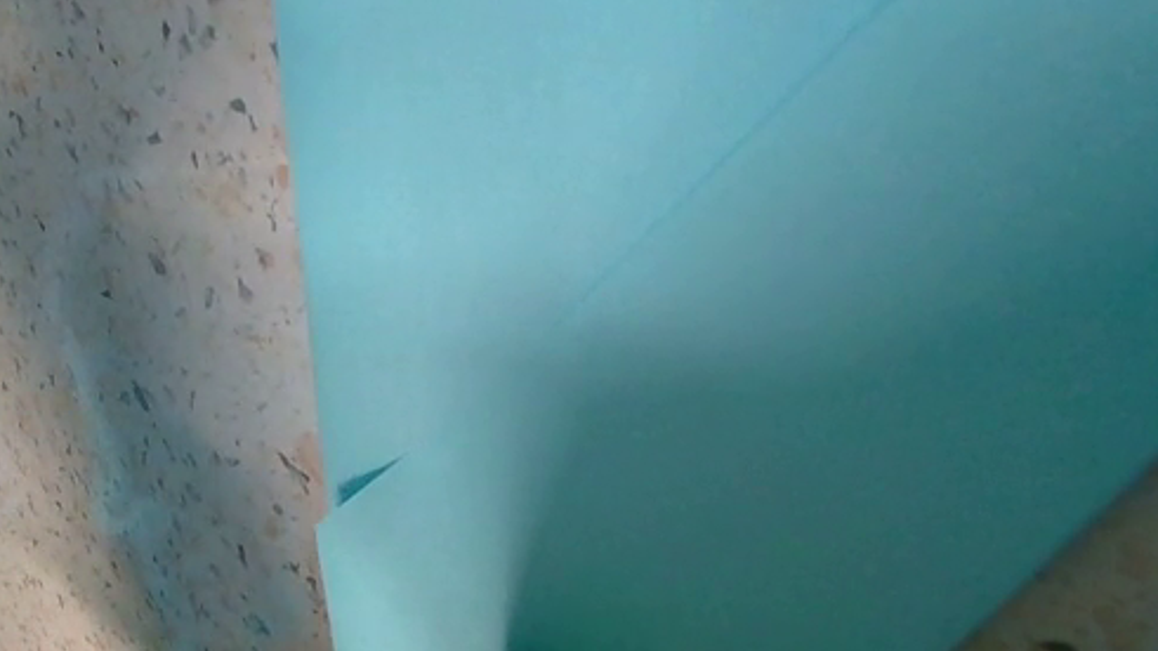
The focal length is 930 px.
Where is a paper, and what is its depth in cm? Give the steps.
Pixel: (961, 288)
Edges: (717, 173), (1062, 544)
Apparent span = sqrt((1062 - 717)^2 + (544 - 173)^2) = 507 px
Actual span: about 3.1 cm
Depth = focal length * actual span / apparent span = 930 * 3.1 / 507 = 5.7 cm
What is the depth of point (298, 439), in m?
0.111
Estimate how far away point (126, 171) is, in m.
0.120
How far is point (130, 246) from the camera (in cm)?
12.6
